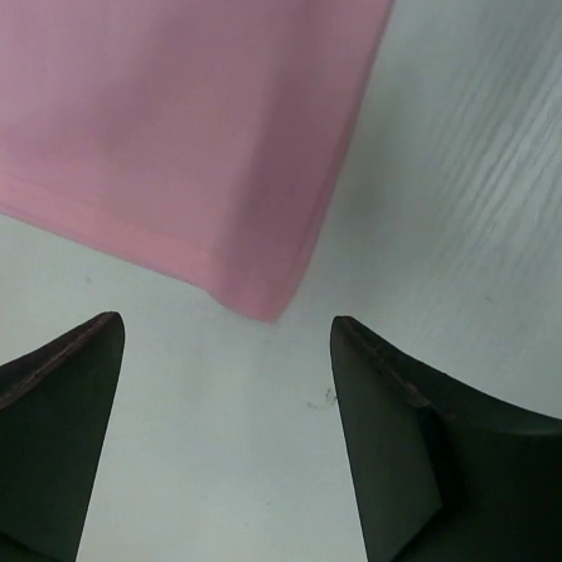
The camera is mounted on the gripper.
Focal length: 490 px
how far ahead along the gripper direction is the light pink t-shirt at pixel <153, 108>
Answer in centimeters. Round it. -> 9cm along the approach axis.
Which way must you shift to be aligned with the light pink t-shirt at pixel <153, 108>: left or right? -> Easy: left.
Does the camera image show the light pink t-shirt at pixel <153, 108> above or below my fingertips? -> In the camera image, the light pink t-shirt at pixel <153, 108> is above the fingertips.
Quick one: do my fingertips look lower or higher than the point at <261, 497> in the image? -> In the image, the fingertips appear higher than the point at <261, 497>.
